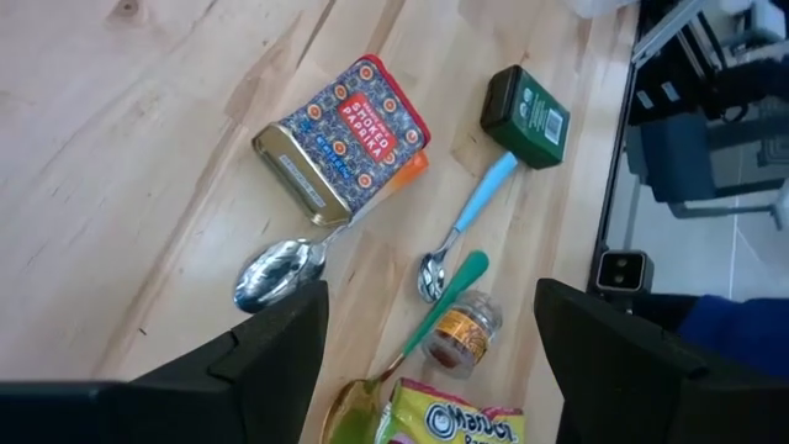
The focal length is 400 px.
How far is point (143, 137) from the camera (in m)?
0.198
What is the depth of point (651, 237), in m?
2.447
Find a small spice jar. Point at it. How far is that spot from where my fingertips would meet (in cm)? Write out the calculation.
Where the fingertips would meet: at (435, 295), depth ≈ 11.0 cm
Small spice jar: at (456, 344), depth ≈ 26.5 cm
Forward = object depth − fingertip depth = 26.5 − 11.0 = 15.5 cm
Right of the fingertips ≈ 2.9 cm
Down from the fingertips ≈ 6.0 cm
Total distance = √(forward² + right² + down²) = √(15.5² + 2.9² + 6.0²) = 16.9 cm
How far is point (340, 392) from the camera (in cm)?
25.1
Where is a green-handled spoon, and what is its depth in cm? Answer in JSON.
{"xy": [354, 411], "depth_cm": 24.1}
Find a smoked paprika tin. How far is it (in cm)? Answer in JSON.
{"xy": [340, 146], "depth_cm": 21.5}
